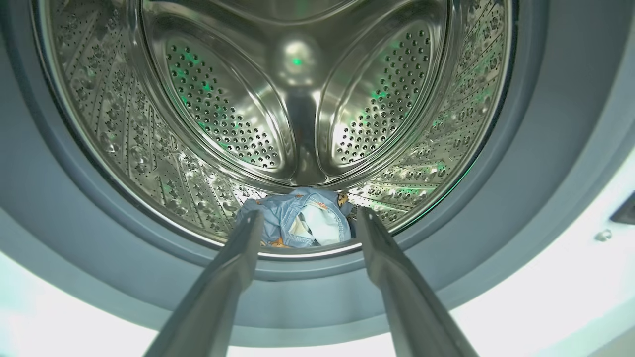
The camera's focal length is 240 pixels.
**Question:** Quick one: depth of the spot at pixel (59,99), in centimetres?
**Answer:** about 14.3cm

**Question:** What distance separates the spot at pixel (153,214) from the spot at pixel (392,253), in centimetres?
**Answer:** about 20.0cm

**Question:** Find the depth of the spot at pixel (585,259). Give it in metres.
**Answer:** about 0.148m

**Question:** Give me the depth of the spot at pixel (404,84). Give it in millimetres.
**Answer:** about 388mm

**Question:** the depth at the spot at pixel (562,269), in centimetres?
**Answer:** about 15.3cm

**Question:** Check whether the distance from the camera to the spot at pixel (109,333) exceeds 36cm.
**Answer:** no

